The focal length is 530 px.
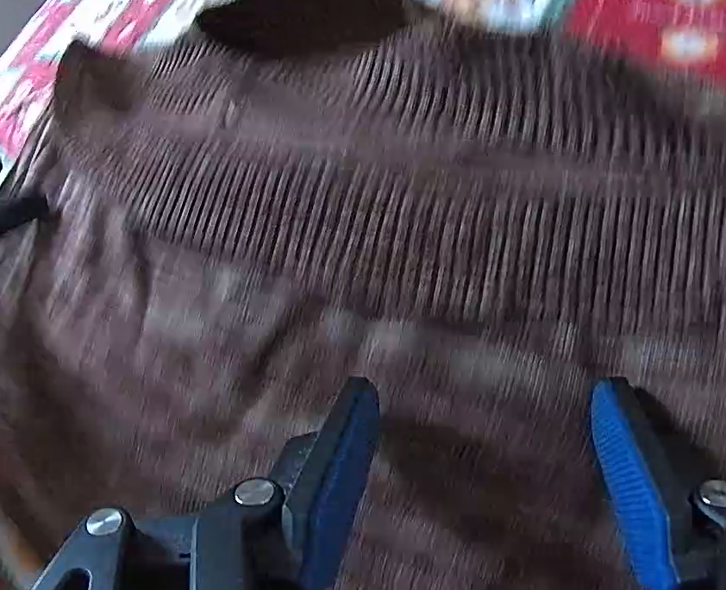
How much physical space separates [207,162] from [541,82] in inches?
4.57

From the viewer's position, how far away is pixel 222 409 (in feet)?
0.515

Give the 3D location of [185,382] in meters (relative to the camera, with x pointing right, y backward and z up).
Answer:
(-0.059, -0.166, -0.029)

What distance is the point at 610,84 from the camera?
0.432 ft

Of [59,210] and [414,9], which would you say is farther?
[59,210]

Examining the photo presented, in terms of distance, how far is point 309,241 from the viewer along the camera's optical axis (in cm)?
15.7

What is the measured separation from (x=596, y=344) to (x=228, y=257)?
0.116 metres

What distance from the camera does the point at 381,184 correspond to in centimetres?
14.9

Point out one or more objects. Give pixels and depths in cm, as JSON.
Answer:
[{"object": "garment", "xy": [478, 195], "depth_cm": 13.7}]

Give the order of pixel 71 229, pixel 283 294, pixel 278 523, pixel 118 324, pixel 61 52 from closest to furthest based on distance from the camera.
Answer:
pixel 278 523
pixel 283 294
pixel 118 324
pixel 71 229
pixel 61 52

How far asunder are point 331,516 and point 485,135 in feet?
0.365

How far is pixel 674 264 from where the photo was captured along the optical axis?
0.371ft

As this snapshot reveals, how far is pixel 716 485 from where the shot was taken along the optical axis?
67 mm

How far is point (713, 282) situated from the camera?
10.8 centimetres

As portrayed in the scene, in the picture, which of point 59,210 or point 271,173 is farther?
point 59,210

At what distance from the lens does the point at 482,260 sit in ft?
0.436

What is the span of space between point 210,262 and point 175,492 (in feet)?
0.250

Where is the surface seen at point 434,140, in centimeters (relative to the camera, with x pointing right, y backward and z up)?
(2.0, -15.1, 4.5)
